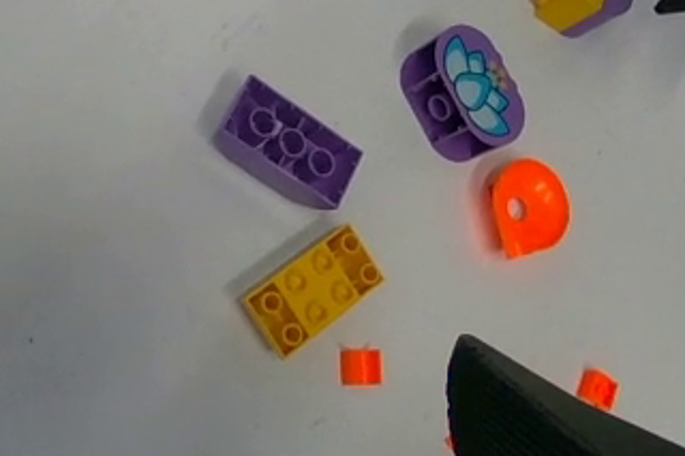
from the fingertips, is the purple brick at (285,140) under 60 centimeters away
yes
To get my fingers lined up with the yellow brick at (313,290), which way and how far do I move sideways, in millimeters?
Around 38 millimeters right.
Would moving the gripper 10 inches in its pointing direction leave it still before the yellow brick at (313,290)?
no
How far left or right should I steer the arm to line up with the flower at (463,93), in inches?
For the flower at (463,93): 4.4 inches right.
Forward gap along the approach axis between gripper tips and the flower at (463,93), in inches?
Roughly 9.1 inches ahead of the tips.
